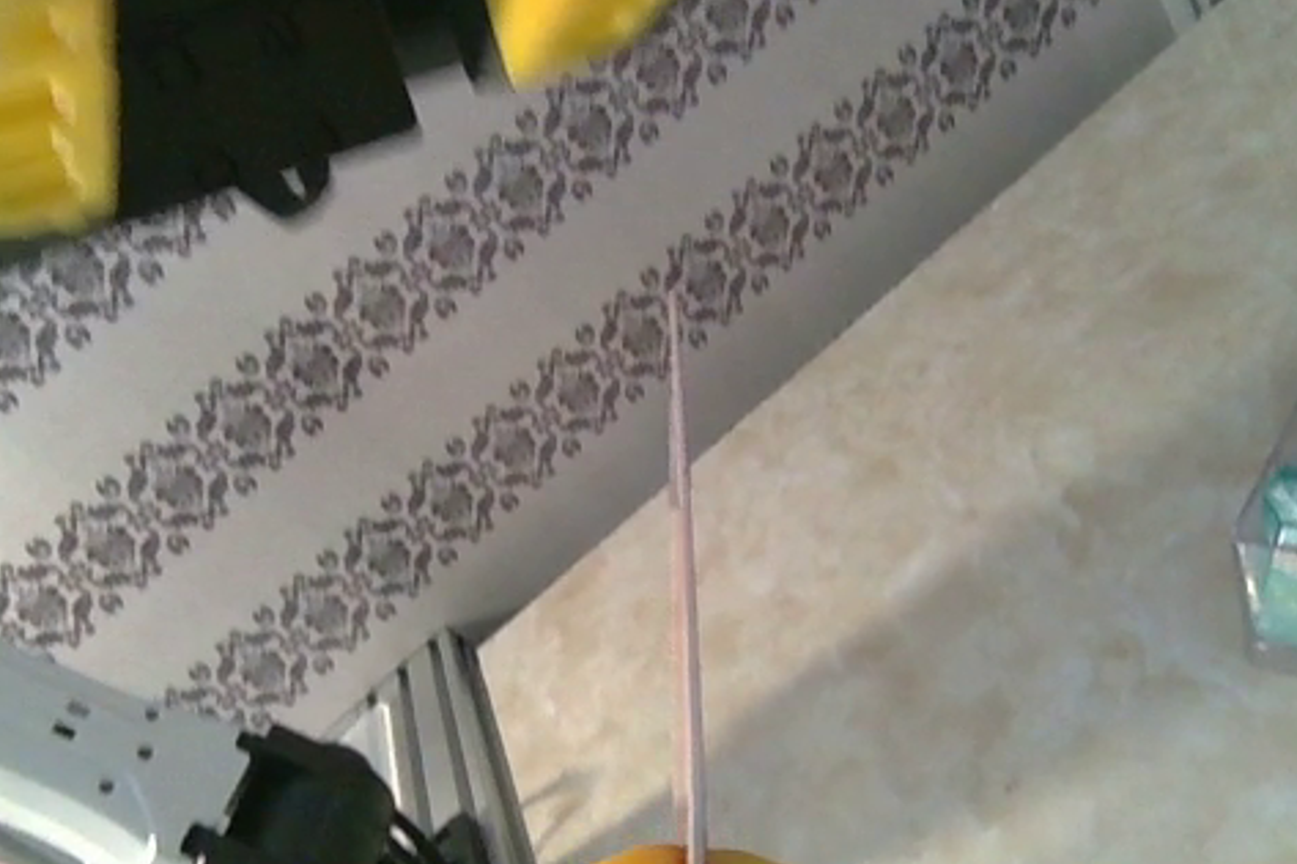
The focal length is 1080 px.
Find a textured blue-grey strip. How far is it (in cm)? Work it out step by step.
Pixel: (582, 133)
Edge pixels: (450, 174), (519, 255)
Size in pixels = √((519 − 450)² + (255 − 174)²) = 106 px
Actual size ≈ 6.7 cm
Depth = focal length × actual size / size in pixels = 1080 × 6.7 / 106 = 68.3 cm
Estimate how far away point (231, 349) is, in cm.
68.5
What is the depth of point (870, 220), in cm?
78.4
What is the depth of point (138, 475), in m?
0.69
